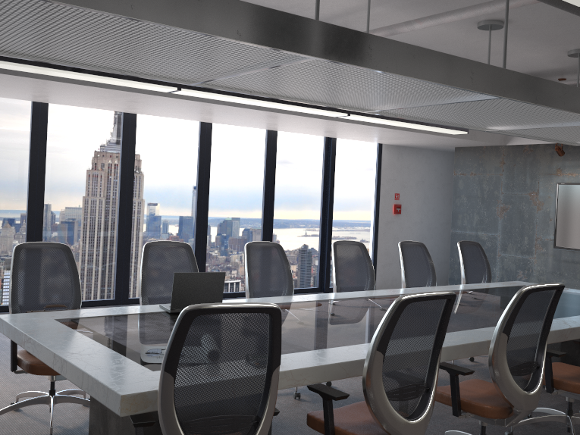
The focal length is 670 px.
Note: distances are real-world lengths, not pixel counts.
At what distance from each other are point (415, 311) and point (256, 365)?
2.83 feet

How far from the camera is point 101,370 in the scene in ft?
9.92

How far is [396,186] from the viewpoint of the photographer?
38.5 ft

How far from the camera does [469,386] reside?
4162 mm

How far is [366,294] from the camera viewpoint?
587cm

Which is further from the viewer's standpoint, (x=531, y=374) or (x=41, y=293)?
(x=41, y=293)

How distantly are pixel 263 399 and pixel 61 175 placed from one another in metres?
6.30

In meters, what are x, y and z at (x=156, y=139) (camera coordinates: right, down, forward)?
(-1.79, -1.06, 9.02)

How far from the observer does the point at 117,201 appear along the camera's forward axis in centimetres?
874

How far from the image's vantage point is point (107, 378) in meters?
2.89

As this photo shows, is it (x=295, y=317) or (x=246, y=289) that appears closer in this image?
(x=295, y=317)

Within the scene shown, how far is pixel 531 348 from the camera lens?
3.93 m

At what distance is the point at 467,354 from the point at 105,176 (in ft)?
19.4

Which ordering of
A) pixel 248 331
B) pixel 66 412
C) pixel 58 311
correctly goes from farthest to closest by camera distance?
pixel 66 412 → pixel 58 311 → pixel 248 331

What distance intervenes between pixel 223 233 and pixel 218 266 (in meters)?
0.47

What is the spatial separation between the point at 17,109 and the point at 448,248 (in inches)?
316

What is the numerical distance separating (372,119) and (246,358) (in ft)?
16.3

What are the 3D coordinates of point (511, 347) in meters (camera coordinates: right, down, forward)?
(1.24, 0.73, 3.80)

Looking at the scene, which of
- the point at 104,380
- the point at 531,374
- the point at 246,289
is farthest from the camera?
the point at 246,289

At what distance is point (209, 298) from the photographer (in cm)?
461

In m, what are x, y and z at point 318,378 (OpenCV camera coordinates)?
(0.14, 0.78, 3.29)

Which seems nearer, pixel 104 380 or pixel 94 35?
pixel 104 380

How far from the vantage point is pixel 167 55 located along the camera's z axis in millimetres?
3702
